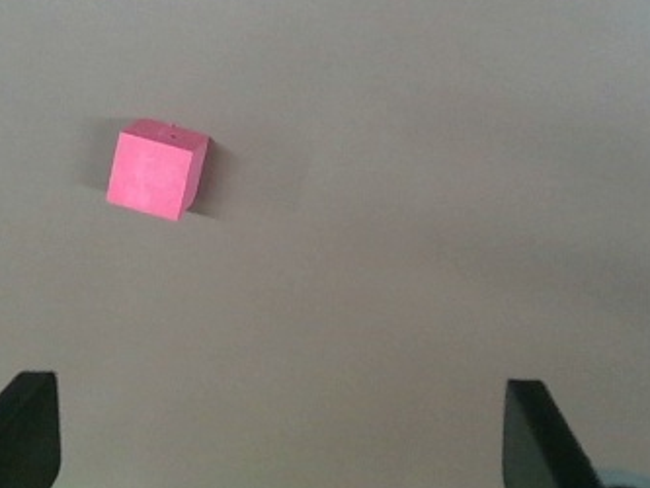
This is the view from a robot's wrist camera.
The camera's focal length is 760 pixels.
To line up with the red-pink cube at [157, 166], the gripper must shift left.
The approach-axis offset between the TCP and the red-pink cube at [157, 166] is 43 cm.
